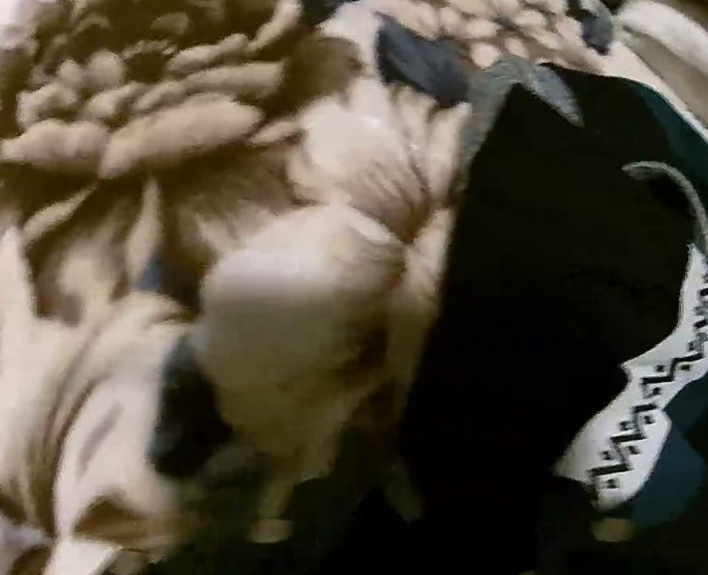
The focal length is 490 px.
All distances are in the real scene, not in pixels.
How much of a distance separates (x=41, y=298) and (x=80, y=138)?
0.174ft

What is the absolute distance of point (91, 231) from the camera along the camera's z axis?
13.3cm

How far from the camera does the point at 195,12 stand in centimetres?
16.0

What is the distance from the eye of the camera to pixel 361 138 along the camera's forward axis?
0.162 meters

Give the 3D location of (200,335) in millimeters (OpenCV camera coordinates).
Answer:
(-44, 13, 132)

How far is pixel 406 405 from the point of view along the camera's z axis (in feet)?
0.445

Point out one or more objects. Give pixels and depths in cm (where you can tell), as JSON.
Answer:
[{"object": "dark patterned garment", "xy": [560, 281]}, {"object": "floral blanket", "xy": [133, 108], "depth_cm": 14.5}]

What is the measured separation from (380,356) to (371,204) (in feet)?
0.161

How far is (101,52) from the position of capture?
148mm

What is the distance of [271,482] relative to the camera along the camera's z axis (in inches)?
4.89

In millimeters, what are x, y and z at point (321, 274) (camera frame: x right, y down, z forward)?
(-10, -4, 146)

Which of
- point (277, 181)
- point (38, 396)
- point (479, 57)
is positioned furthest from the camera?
point (479, 57)

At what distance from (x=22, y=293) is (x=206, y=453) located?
0.247 feet

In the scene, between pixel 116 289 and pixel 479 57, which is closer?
pixel 116 289

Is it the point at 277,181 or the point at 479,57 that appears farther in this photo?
the point at 479,57

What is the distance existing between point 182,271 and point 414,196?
3.09 inches

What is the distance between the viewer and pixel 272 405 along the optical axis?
13.1 centimetres

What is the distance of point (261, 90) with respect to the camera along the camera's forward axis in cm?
15.7
